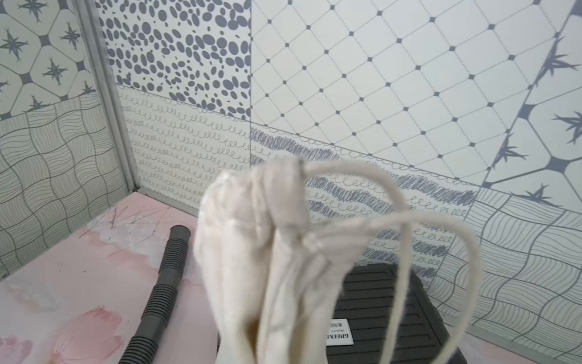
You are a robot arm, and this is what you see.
<question>How far apart are point (288, 25) and point (135, 90) in real space, point to point? Give it in m. Format: JSON</question>
<answer>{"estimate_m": 0.420}</answer>
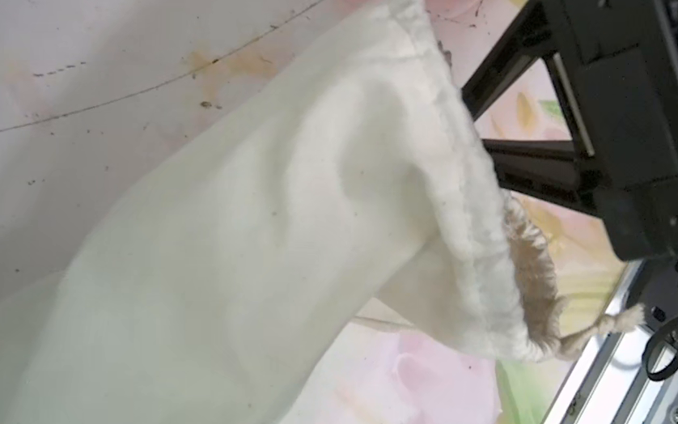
<question>How far apart are point (176, 55) and point (651, 397) in real space, point to point? Give it in m. Format: JSON</question>
<answer>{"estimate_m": 0.326}</answer>
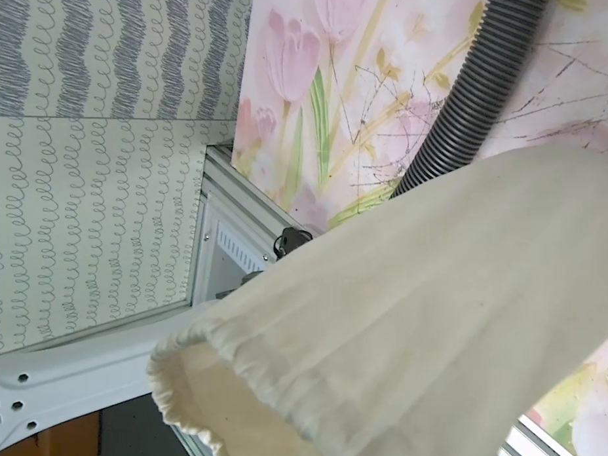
<question>How far apart are point (536, 34) and point (563, 108) in real space, point to point? Give it in m. Format: JSON</question>
<answer>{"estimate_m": 0.062}</answer>
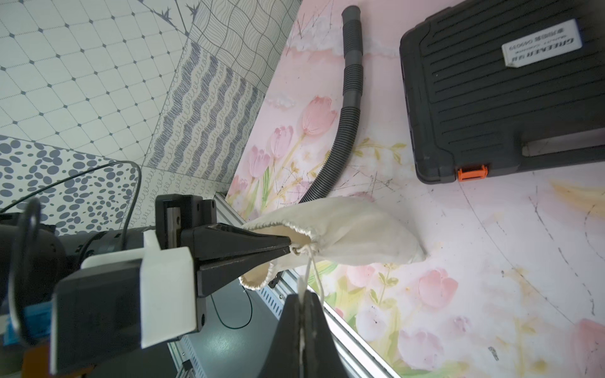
<question>How far apart are point (533, 359) and point (314, 40) in real space, point to point? Give it in m. Format: JSON</question>
<answer>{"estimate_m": 0.780}</answer>
